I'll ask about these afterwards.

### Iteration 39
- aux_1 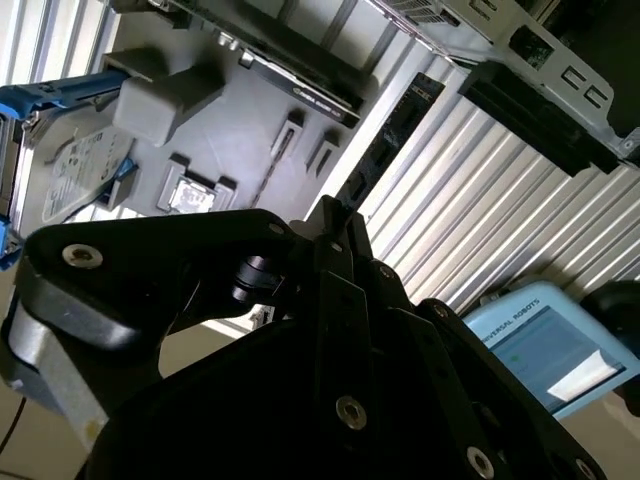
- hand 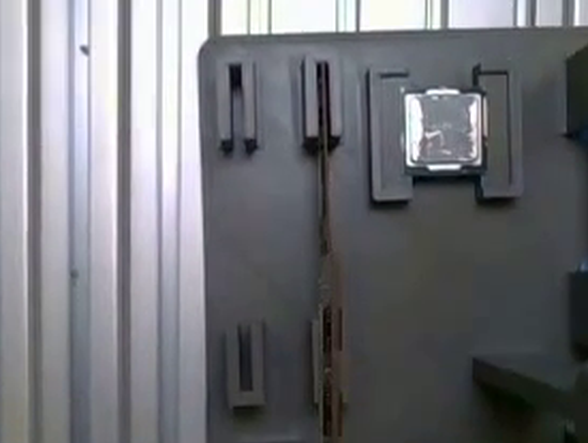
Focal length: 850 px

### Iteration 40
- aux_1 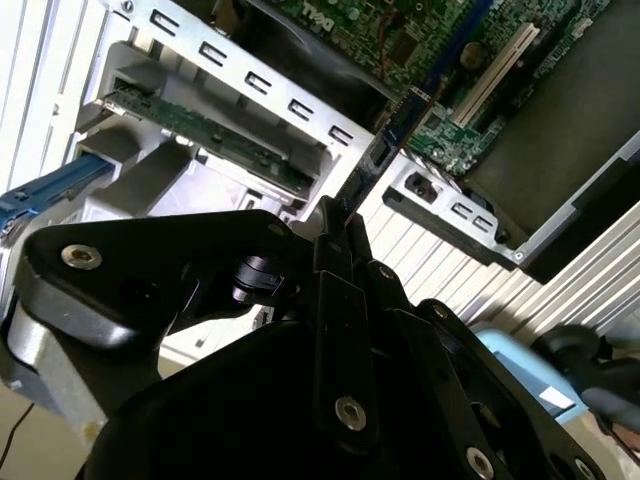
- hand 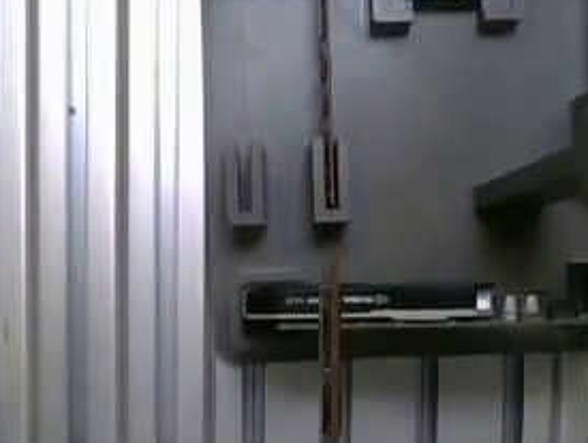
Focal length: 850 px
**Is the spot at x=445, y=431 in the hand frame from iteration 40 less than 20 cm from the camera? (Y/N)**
N

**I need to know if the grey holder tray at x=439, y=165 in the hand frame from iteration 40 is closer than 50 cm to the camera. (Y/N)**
Y

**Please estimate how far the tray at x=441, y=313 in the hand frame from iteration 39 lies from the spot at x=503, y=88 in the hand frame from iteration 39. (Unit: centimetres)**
9.8 cm

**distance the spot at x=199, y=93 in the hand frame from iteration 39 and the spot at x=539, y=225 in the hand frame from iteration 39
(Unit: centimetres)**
15.8 cm

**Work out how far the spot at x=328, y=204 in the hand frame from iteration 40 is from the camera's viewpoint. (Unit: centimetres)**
35.5 cm

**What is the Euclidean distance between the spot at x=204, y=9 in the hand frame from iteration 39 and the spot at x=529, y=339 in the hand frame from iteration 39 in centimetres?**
20.1 cm

